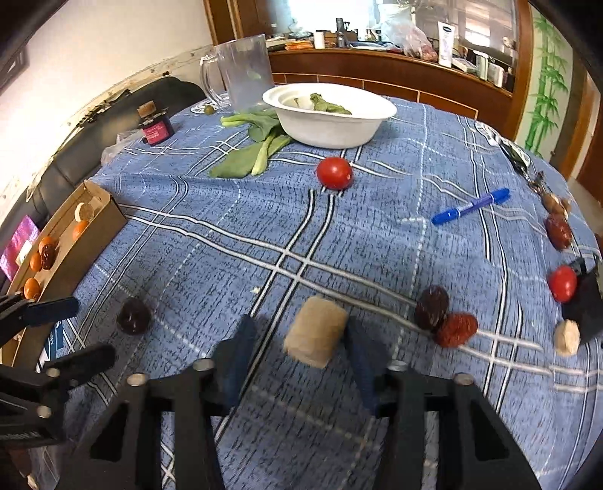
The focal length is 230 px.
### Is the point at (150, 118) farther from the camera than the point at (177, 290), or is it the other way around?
the point at (150, 118)

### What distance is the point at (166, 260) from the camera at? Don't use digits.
seventeen centimetres

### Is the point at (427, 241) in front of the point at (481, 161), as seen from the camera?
yep

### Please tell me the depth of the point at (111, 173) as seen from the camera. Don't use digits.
thirty-one centimetres

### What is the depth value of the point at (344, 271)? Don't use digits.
fifteen centimetres

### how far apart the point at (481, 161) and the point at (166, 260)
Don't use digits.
thirty-seven centimetres

